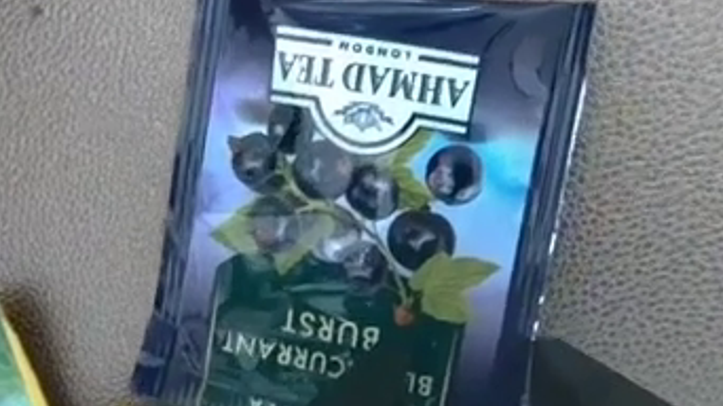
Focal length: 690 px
[request] For the log: distance between the spot at column 343, row 34 and the dark blue sachet @ column 366, row 225?
[reply] 0.029 m.
[request] Is the dark blue sachet @ column 366, row 225 nearer than 0.17 m to the camera or not? Yes or no?
[reply] Yes.
[request] From the camera's viewpoint, is the spot at column 85, row 256 closer in than the spot at column 280, row 75? Yes or no?
[reply] No.
